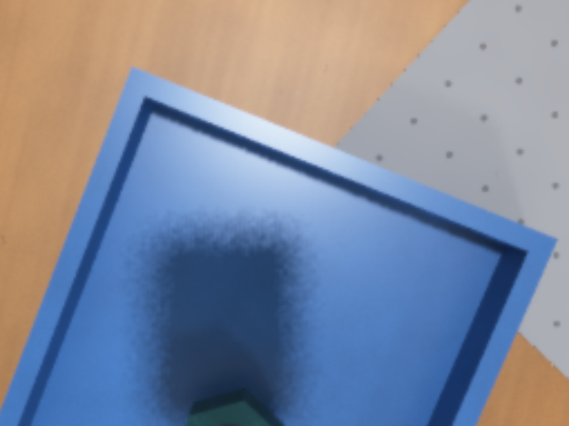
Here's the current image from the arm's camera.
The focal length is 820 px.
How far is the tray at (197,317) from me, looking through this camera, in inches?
8.6 in.
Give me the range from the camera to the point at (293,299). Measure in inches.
8.6 in.
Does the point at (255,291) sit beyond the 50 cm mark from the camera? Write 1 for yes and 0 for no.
0
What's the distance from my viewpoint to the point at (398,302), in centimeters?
22.0 cm.
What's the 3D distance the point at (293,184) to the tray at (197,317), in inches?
1.7 in.
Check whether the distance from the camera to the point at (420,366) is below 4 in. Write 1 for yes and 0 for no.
0
